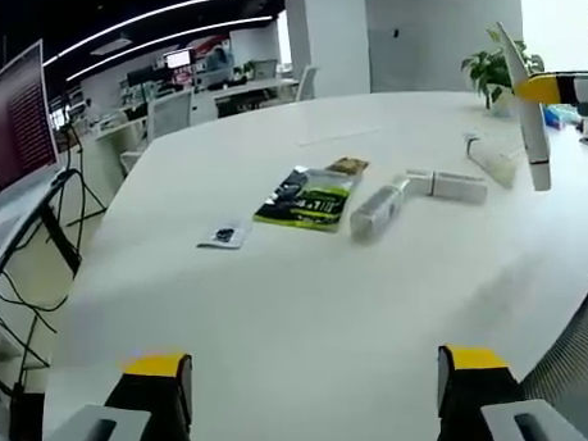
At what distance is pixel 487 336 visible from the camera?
0.555 feet

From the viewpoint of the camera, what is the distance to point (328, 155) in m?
0.525

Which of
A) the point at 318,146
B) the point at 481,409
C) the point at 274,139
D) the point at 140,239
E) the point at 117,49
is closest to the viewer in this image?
the point at 481,409

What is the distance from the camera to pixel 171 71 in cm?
429.6

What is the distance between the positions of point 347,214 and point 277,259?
114 millimetres

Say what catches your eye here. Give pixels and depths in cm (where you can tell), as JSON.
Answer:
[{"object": "clear cylindrical bottle", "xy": [374, 209]}, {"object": "round white table", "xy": [322, 304], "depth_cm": 23.5}, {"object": "white squeeze tube", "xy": [524, 113], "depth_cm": 17.9}, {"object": "green-and-black sachet", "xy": [308, 199], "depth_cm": 37.9}, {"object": "white rectangular tube", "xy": [449, 186], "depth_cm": 33.7}]

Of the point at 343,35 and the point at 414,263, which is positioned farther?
the point at 343,35

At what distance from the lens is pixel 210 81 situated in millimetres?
3297

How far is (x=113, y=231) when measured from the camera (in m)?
0.410

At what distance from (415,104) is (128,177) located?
41.07 inches

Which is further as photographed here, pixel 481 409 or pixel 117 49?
pixel 117 49

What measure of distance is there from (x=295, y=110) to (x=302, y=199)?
70.3 centimetres

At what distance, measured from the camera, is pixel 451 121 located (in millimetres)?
702

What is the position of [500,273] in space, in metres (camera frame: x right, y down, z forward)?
(0.213, 0.055, 0.219)

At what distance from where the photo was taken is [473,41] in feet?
6.288

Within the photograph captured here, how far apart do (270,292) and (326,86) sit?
3.061 m

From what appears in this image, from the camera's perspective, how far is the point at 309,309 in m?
0.233

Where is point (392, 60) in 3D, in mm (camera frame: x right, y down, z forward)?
(1343, -2269, 3170)
